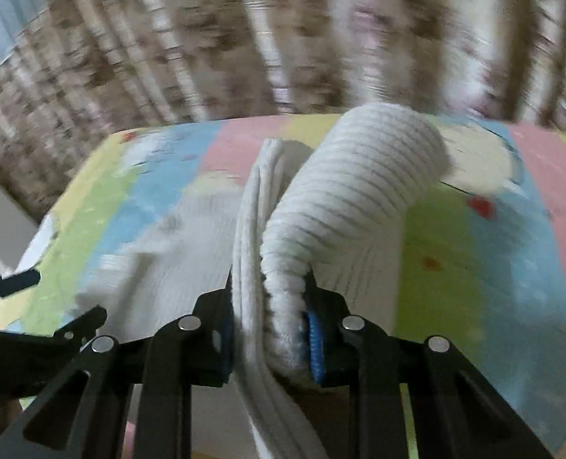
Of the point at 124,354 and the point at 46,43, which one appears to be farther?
the point at 46,43

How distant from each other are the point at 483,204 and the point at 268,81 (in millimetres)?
587

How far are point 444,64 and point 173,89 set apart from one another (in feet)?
2.20

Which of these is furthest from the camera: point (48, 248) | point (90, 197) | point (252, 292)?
point (90, 197)

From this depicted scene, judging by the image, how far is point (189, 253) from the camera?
0.941 ft

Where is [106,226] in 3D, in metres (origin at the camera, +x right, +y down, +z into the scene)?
(-0.251, 0.002, 0.353)

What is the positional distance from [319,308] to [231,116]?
669 mm

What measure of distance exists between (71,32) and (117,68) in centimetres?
18.7

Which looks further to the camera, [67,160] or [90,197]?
[67,160]

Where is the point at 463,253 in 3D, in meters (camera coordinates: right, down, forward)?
(0.171, 0.028, 0.232)

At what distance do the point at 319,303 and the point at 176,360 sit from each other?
0.05m

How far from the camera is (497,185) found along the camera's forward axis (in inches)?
10.26

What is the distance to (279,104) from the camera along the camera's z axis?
619 mm

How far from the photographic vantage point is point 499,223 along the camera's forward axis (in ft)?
0.78

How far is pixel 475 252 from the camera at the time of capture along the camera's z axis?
22.8 cm

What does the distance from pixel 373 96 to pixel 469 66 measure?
0.21 metres

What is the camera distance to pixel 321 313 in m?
0.09

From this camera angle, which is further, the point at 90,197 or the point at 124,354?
the point at 90,197

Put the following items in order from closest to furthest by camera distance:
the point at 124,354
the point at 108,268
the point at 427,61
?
1. the point at 124,354
2. the point at 108,268
3. the point at 427,61

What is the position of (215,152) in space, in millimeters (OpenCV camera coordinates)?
(-98, -111, 397)

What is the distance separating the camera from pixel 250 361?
83mm

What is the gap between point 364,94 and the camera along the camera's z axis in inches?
20.97

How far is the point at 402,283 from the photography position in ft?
0.77
